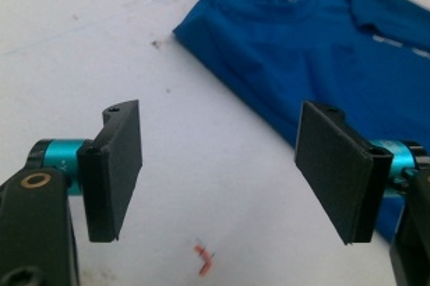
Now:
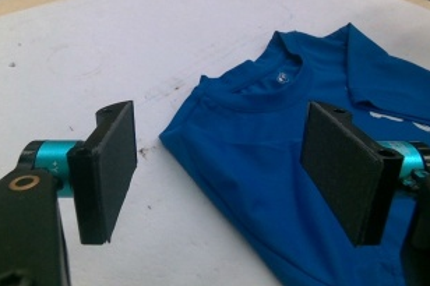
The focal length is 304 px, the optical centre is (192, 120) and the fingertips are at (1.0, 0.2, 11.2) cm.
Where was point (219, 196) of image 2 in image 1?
[242, 80]
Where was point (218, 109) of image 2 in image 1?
[231, 14]
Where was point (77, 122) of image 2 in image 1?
[82, 12]
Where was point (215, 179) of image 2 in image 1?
[238, 63]
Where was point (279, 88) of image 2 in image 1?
[289, 4]
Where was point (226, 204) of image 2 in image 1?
[249, 88]
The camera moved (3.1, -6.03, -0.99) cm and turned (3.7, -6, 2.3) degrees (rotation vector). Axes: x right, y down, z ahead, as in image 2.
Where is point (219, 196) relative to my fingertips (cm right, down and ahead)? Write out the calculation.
Match in image 1: (242, 80)
Lens distortion: small
Without the rotation = (242, 80) rotated by (-3.7, 6, -2.3) degrees = (274, 97)
Disparity in y = 97 - 196 = -99 px
Pixels from centre = 97 - 120 = -23 px
Depth = (focal length × move down - pixels from centre × move ahead) / disparity = (304 × (-6.03) - (-23) × (-0.99)) / (-99) = (-1833.12 - 22.77) / (-99) = -1855.89 / (-99) = 18.7 cm
Right of the camera = (x - centre x) × depth / focal length = (219 - 192) × 18.7 / 304 = 1.7 cm
Down from the camera = (y - centre y) × depth / focal length = (196 - 120) × 18.7 / 304 = 4.7 cm
From the fingertips = (right, down, depth) - fingertips = (1.7, 4.7, 18.7) - (1.0, 0.2, 11.2) = (0.7, 4.5, 7.5) cm
Between the fingers? no
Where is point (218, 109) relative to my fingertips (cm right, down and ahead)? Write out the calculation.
Match in image 1: (231, 14)
Lens distortion: small
Without the rotation = (231, 14) rotated by (-3.7, 6, -2.3) degrees = (259, 32)
Disparity in y = 32 - 109 = -77 px
Pixels from centre = 32 - 120 = -88 px
Depth = (focal length × move down - pixels from centre × move ahead) / disparity = (304 × (-6.03) - (-88) × (-0.99)) / (-77) = (-1833.12 - 87.12) / (-77) = -1920.24 / (-77) = 24.9 cm
Right of the camera = (x - centre x) × depth / focal length = (218 - 192) × 24.9 / 304 = 2.1 cm
Down from the camera = (y - centre y) × depth / focal length = (109 - 120) × 24.9 / 304 = -0.9 cm
From the fingertips = (right, down, depth) - fingertips = (2.1, -0.9, 24.9) - (1.0, 0.2, 11.2) = (1.1, -1.1, 13.7) cm
Between the fingers? no
